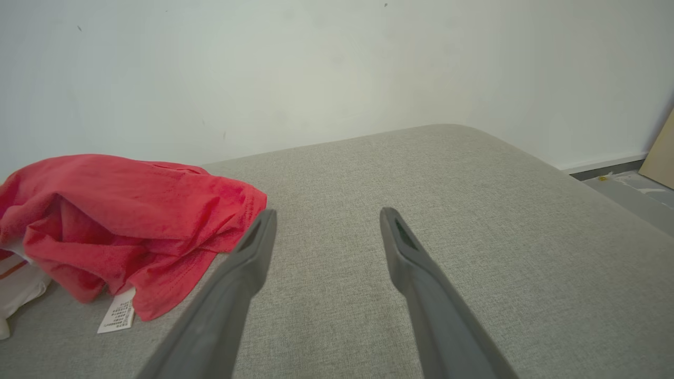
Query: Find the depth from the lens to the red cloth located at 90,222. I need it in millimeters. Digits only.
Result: 174
